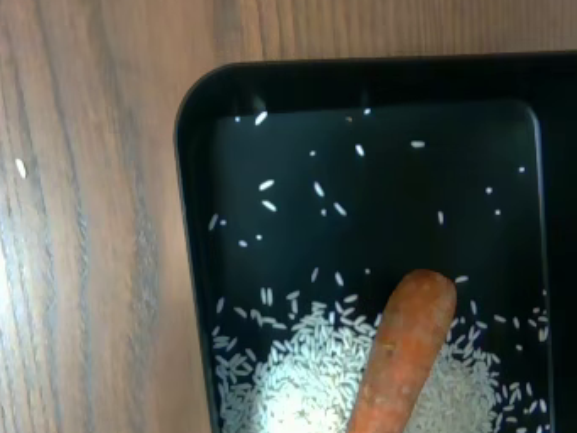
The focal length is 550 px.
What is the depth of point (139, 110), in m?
0.220
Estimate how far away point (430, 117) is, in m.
0.245
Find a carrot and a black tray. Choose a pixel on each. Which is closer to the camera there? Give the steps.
Carrot: pixel (420, 310), depth ≈ 22.2 cm
Black tray: pixel (516, 117), depth ≈ 25.6 cm
Comparison: 22.2 < 25.6
Closer: carrot
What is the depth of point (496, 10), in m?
0.257
